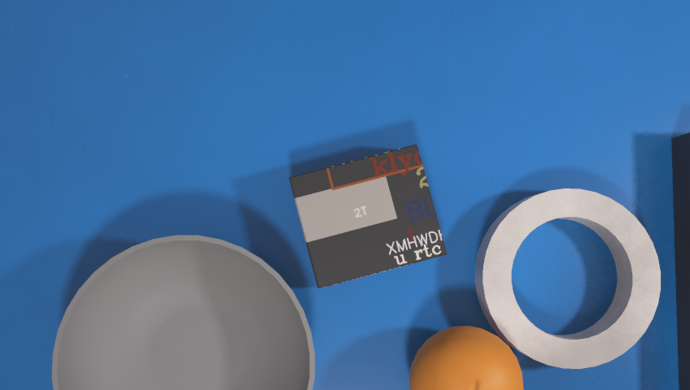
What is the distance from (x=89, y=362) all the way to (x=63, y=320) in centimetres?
3.8

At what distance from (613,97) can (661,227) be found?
9.2 cm

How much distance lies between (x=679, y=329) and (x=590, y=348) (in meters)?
0.070

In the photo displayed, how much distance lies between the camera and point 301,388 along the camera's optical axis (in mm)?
429

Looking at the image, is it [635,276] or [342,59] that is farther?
[342,59]

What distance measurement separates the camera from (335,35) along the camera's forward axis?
18.87 inches

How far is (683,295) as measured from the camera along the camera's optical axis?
460 mm

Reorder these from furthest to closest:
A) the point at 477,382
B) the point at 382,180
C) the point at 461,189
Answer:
the point at 461,189 > the point at 382,180 > the point at 477,382

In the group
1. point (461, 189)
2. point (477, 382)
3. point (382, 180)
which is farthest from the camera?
point (461, 189)

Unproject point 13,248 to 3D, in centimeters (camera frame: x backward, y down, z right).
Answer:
(-46.3, 3.4, -21.3)

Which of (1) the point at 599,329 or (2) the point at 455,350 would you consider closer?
(2) the point at 455,350

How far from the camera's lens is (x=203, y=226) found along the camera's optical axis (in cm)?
46.7

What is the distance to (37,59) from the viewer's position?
473 millimetres

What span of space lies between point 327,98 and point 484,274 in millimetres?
152

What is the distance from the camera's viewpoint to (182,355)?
1.496 feet

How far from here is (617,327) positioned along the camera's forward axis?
17.50 inches

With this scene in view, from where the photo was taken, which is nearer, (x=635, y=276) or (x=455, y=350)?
(x=455, y=350)

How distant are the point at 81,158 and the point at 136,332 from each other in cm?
11.8

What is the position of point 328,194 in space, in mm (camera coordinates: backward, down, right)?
(-441, 0, -10)

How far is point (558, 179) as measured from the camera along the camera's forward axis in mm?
475

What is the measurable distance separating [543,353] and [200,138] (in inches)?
10.11

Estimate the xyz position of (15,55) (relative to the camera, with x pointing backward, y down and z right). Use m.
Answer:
(-0.473, -0.092, -0.217)

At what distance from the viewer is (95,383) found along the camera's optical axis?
0.439 meters
